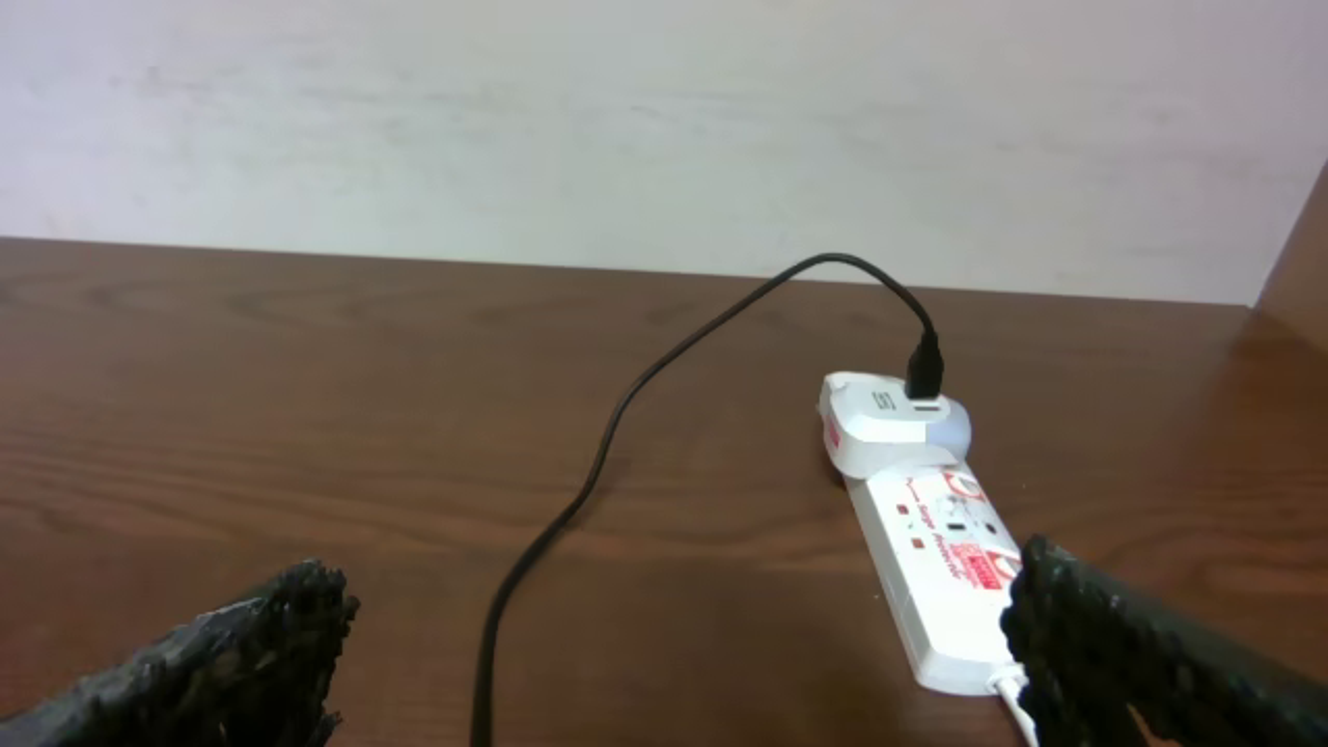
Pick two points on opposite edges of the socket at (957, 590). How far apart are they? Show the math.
True span ≈ 10.7 cm
Endpoints: (914, 467), (990, 683)
Apparent span = √((990 − 914)² + (683 − 467)²) = 229 px
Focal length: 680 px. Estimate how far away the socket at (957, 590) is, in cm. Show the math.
Depth = focal length × true span / apparent span = 680 × 10.7 / 229 = 31.8 cm
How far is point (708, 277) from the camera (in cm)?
60.8
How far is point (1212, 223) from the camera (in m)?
0.596
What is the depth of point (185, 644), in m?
0.072
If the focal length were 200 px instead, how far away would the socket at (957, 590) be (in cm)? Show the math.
Depth = focal length × true span / apparent span = 200 × 10.7 / 229 = 9.3 cm
